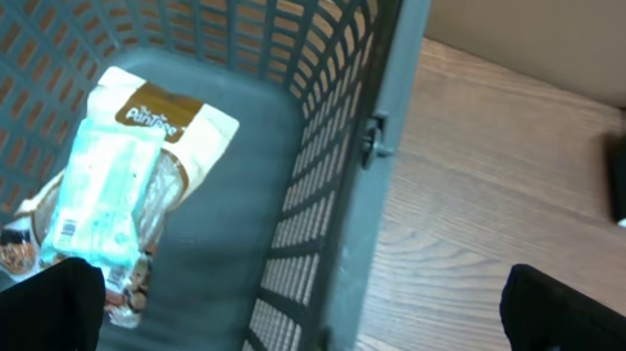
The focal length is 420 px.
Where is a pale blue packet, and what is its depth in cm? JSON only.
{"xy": [114, 149], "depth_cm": 38.1}
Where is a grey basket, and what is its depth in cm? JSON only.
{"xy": [254, 4], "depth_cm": 35.5}
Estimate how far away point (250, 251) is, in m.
0.42
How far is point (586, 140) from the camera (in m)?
0.53
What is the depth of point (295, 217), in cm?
33.1
